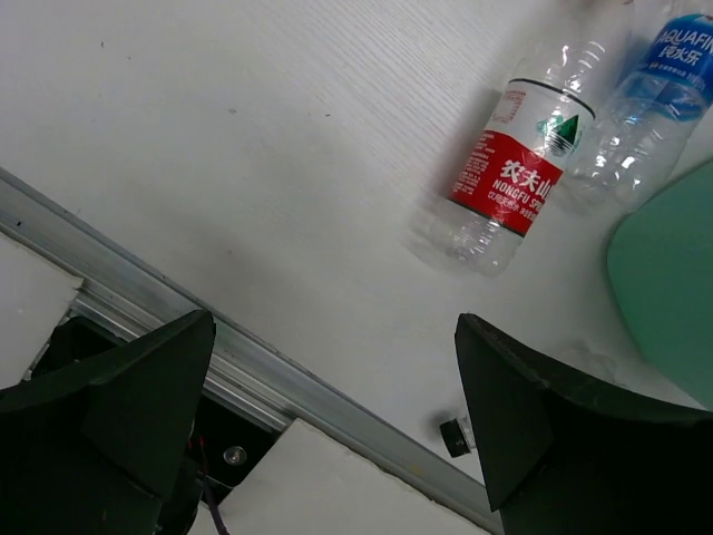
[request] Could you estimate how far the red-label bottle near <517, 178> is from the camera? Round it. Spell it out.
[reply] twenty-eight centimetres
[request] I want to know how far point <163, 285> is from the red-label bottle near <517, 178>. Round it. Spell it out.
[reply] twenty-seven centimetres
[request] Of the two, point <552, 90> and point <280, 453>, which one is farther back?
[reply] point <280, 453>
